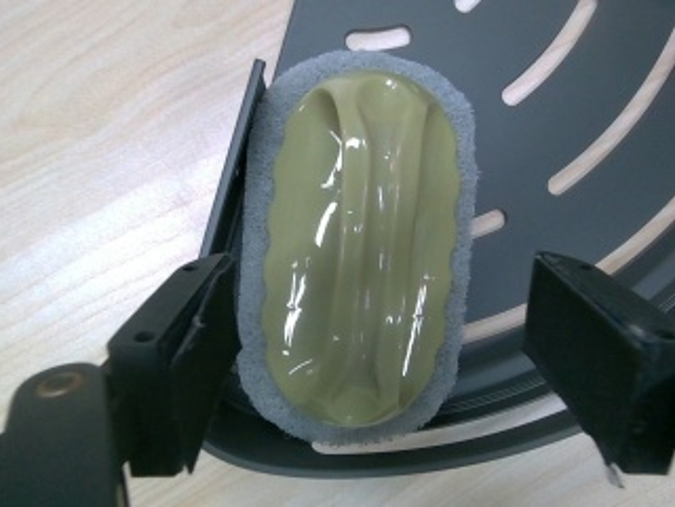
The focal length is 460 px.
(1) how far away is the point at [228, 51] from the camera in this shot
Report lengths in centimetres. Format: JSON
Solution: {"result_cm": 17.5}
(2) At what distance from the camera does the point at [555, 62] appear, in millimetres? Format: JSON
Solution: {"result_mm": 182}
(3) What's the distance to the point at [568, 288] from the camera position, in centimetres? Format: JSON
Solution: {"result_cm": 8.5}
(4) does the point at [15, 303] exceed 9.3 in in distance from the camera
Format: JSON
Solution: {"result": false}
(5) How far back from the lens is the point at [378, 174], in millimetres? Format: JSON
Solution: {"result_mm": 140}
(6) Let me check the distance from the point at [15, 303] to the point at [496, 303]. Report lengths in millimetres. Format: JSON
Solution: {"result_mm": 189}
